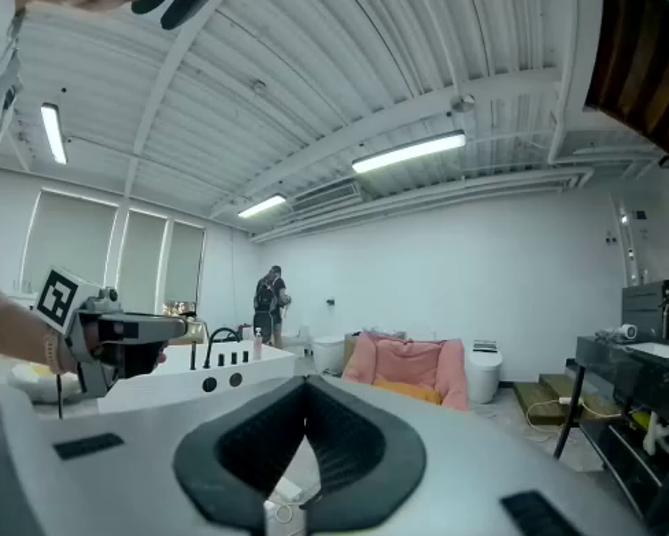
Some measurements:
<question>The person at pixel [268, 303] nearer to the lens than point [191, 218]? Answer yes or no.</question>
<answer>Yes.</answer>
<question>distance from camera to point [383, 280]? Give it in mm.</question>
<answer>About 3199 millimetres.</answer>
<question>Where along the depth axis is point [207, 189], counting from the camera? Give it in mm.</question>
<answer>About 3074 millimetres.</answer>
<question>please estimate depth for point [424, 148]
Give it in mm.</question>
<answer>About 1796 millimetres.</answer>
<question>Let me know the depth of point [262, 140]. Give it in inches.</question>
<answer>About 83.8 inches.</answer>
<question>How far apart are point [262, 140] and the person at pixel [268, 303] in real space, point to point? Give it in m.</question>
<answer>About 2.195 metres.</answer>
